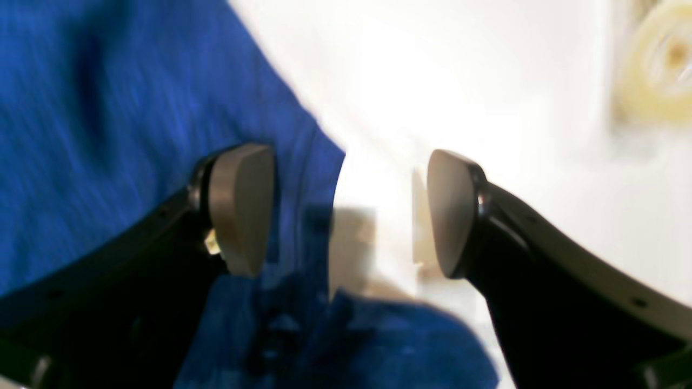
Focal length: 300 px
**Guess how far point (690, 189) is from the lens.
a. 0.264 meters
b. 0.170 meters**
b.

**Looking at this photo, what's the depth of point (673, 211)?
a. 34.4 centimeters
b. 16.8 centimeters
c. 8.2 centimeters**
b.

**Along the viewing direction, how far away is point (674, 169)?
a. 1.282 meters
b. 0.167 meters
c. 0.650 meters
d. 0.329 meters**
b.

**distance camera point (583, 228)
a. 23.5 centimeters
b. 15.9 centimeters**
b.

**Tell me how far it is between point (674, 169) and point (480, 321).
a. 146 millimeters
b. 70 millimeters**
a.

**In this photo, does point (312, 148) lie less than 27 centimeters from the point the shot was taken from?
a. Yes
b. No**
a.

